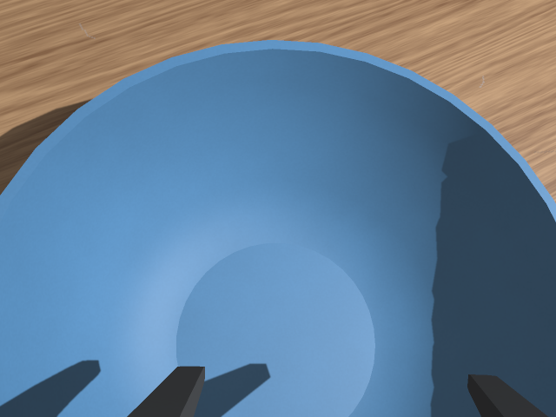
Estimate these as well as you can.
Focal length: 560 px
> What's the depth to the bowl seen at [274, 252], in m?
0.20 m
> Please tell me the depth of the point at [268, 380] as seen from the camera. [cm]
19 cm
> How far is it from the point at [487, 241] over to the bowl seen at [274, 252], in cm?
7 cm
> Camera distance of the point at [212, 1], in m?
0.23 m
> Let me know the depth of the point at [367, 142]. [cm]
19 cm
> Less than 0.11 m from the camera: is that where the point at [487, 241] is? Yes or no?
no
